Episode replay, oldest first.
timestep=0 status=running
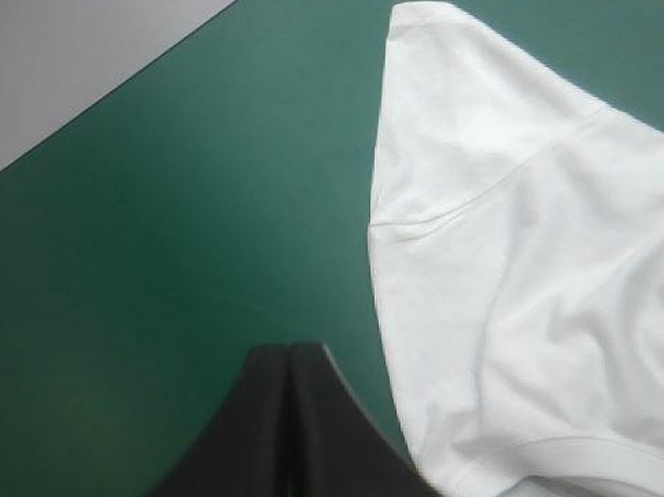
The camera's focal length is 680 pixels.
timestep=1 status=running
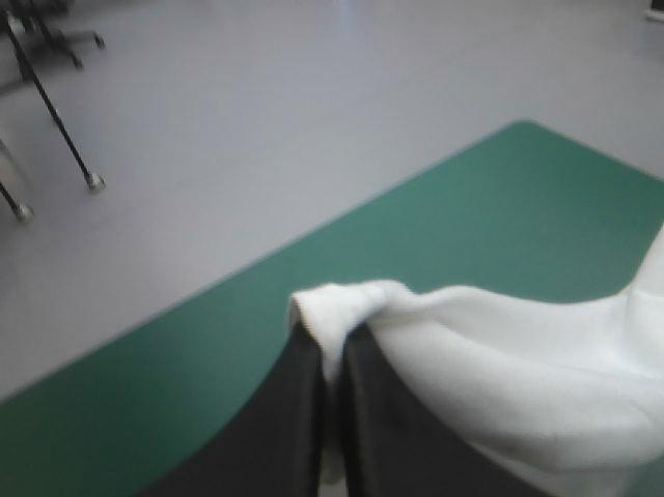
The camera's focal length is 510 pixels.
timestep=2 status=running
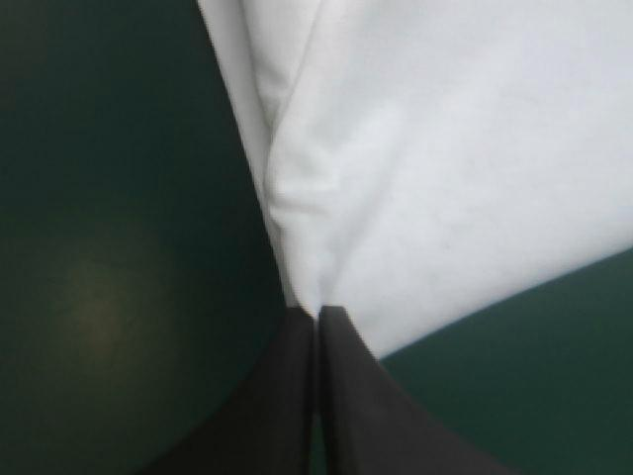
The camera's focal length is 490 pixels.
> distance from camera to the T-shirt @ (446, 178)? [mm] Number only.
172
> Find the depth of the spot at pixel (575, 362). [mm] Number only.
182
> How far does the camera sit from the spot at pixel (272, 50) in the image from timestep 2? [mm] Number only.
161
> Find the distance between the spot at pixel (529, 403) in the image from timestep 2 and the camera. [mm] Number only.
182
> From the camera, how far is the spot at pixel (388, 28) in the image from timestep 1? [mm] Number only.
3466
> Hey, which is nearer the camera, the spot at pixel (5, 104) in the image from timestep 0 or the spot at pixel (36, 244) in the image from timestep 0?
spot at pixel (36, 244) in the image from timestep 0
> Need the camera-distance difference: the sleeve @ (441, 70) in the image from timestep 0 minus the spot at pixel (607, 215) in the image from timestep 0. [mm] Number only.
69
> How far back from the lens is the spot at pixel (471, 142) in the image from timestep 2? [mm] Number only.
174
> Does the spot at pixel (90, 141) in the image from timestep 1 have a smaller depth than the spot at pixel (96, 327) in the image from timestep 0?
No
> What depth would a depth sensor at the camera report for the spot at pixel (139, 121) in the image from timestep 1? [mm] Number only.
3054
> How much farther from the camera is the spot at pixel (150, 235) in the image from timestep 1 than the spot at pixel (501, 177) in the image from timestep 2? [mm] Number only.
2062
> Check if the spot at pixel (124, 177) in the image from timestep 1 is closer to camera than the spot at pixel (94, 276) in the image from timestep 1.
No
